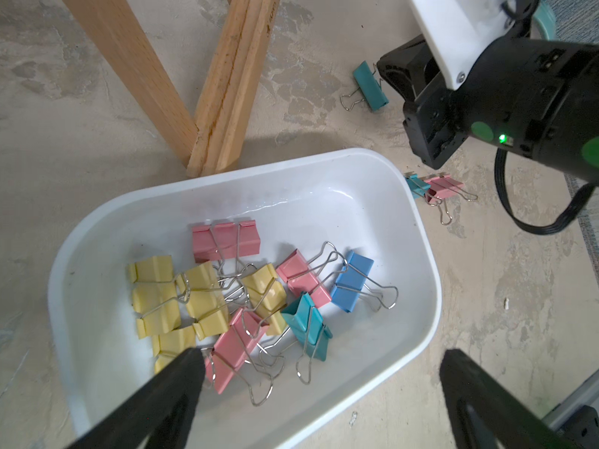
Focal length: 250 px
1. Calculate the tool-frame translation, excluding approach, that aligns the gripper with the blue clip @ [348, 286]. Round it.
Move the gripper 2 cm right and 7 cm down.
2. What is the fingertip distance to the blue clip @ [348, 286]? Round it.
14 cm away.
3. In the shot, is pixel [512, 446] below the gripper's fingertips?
Yes.
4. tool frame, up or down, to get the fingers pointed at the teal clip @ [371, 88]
For pointing at the teal clip @ [371, 88], the required vertical shift in the gripper's own frame is up.
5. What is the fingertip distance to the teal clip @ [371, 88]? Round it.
28 cm away.
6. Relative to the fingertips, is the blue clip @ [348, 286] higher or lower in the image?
In the image, the blue clip @ [348, 286] appears higher than the fingertips.
